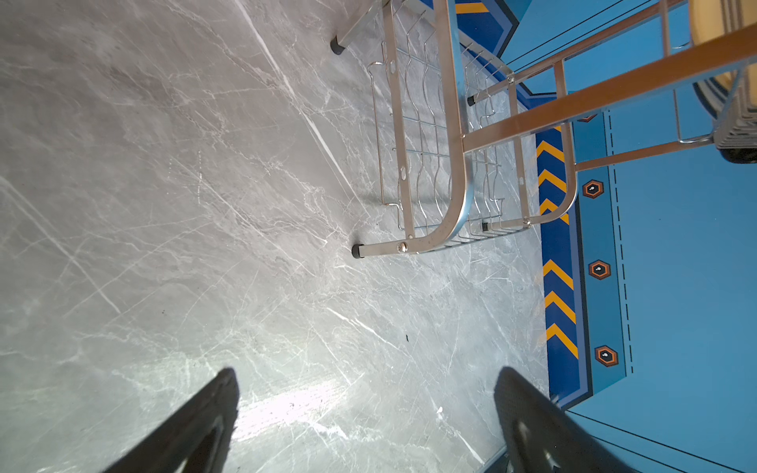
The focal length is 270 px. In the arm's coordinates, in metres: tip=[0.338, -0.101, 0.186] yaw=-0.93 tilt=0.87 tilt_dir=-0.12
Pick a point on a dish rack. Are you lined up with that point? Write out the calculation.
Dish rack: pixel (453, 129)
Where the gripper would land if lowered straight down: (236, 317)
Gap right in the image ≈ 0.105 m
Gap up in the image ≈ 0.135 m
Image right, in the arm's axes = (cos(yaw), sin(yaw)) = (cos(-0.93), sin(-0.93)) = (0.598, -0.802)
Image up, in the arm's axes = (-sin(yaw), cos(yaw)) = (0.802, 0.598)
Move = gap right · image right + gap up · image up = 0.105 · (0.598, -0.802) + 0.135 · (0.802, 0.598) = (0.171, -0.003) m
Goal = tip + move = (0.338, -0.101) + (0.171, -0.003) = (0.509, -0.104) m
Distance to move = √(0.171² + (-0.003)²) = 0.171 m
Lined up (within 0.02 m)? 0.171 ≥ 0.02, so no
